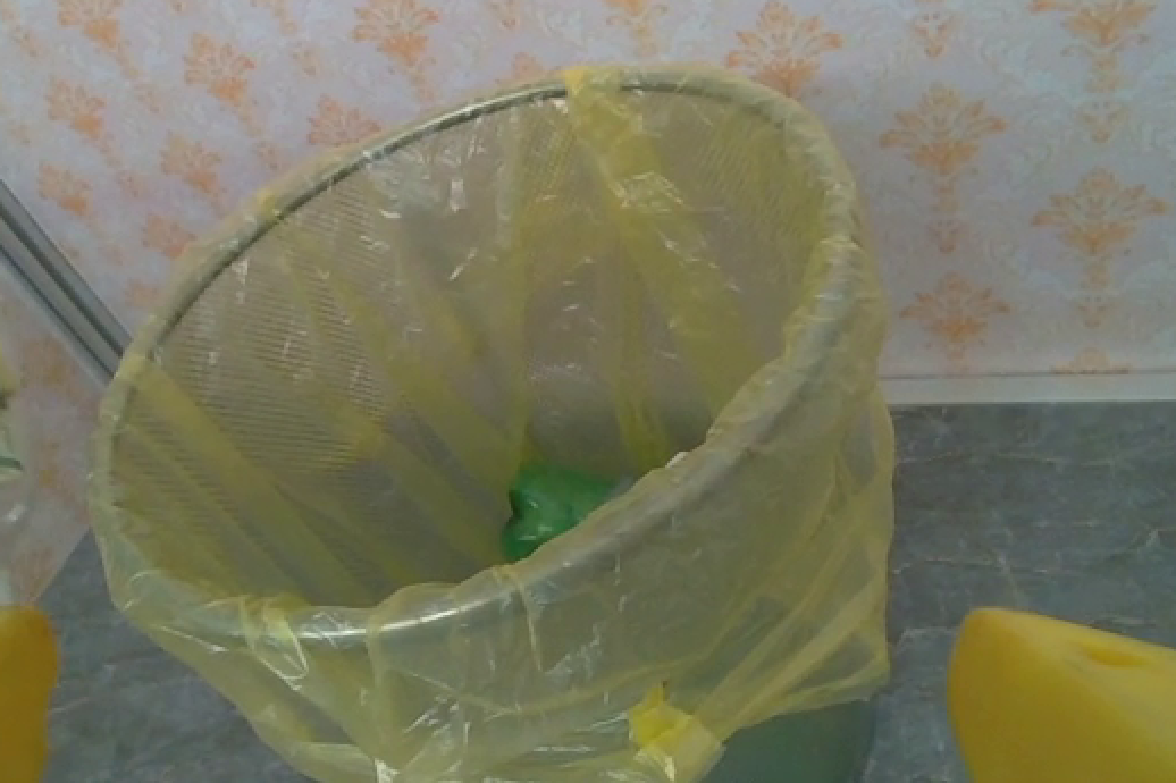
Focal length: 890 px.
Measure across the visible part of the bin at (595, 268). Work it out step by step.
True span ≈ 24.4 cm
Edges: (94, 468), (891, 468)
Apparent span = 891 − 94 = 797 px
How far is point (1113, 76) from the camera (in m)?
0.419
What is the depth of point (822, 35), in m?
0.450
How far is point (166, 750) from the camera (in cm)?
54.5
